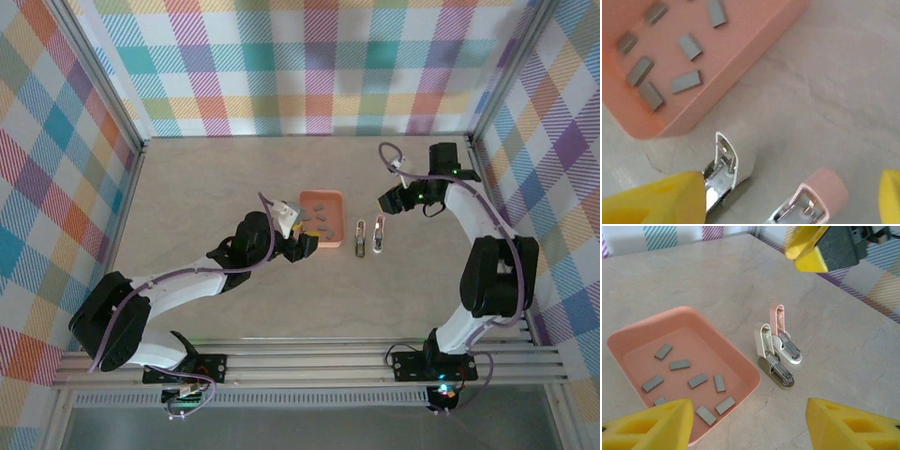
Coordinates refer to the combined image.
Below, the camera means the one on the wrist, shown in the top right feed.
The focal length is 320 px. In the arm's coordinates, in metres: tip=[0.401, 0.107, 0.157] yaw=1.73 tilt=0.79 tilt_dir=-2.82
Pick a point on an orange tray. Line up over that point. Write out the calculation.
Orange tray: at (774, 20)
Where the gripper would land: (816, 181)
Error right in the picture ~ -0.029 m
Error up in the picture ~ 0.108 m
Picture right, in the arm's axes = (cos(yaw), sin(yaw)) = (cos(1.73), sin(1.73)) = (-0.159, 0.987)
Picture up, in the arm's axes = (-sin(yaw), cos(yaw)) = (-0.987, -0.159)
Move = error right * picture right + error up * picture up = -0.029 * (-0.159, 0.987) + 0.108 * (-0.987, -0.159) = (-0.102, -0.046) m
Goal = tip + move = (0.401, 0.107) + (-0.102, -0.046) = (0.299, 0.061) m
Length of the move = sqrt((-0.102)**2 + (-0.046)**2) = 0.112 m
Lined up before the move (within 0.02 m)? 0.112 >= 0.02, so no
